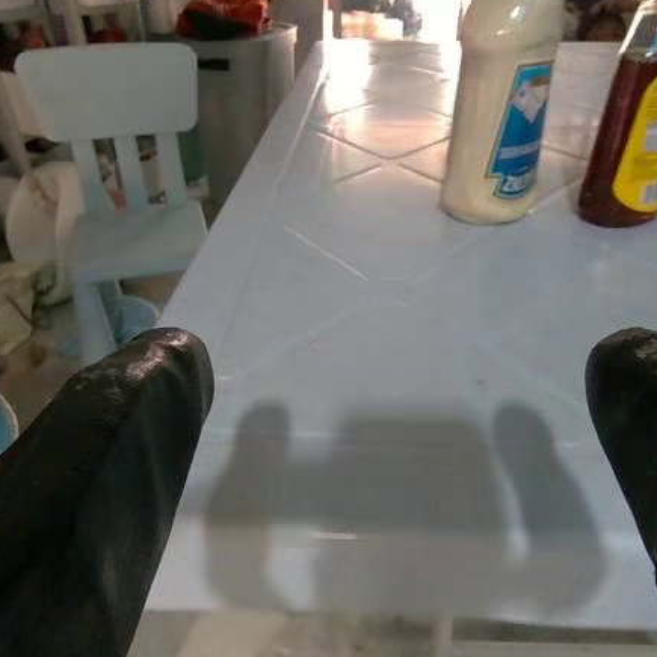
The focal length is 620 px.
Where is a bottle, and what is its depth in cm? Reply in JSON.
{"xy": [512, 24], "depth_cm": 27.6}
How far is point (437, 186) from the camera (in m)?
0.39
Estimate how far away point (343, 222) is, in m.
0.34
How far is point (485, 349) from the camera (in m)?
0.24
